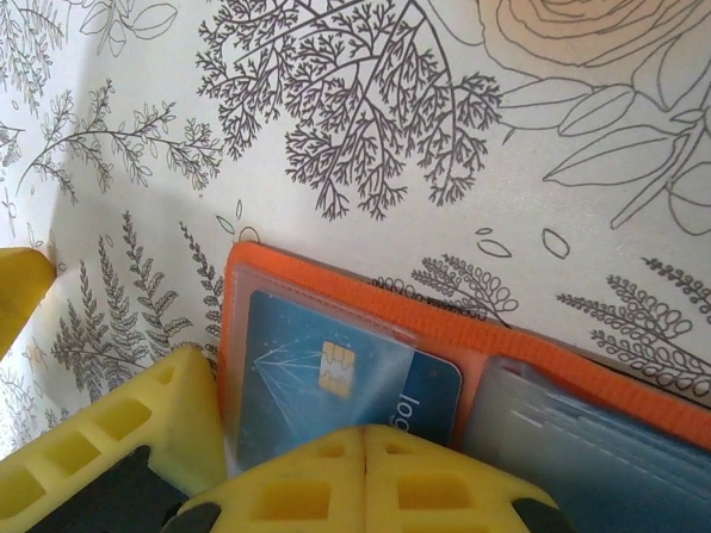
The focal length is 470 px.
Query: Ranking the grey-blue pocket at <594, 451> and the blue chip card at <332, 380> by distance from the camera, which comes out farther?
A. the grey-blue pocket
B. the blue chip card
Result: B
Query: How much distance separates the camera from point <709, 441>?
A. 6.4cm
B. 14.4cm
C. 4.3cm
D. 9.6cm
Result: A
Query: Using depth, how far is the grey-blue pocket at <594, 451> from the blue chip card at <332, 380>?
A. 5.3cm
B. 2.8cm
Result: A
Query: Camera-wise, point <641, 75> or point <230, 99>, which is closer?
A. point <230, 99>
B. point <641, 75>
Result: B
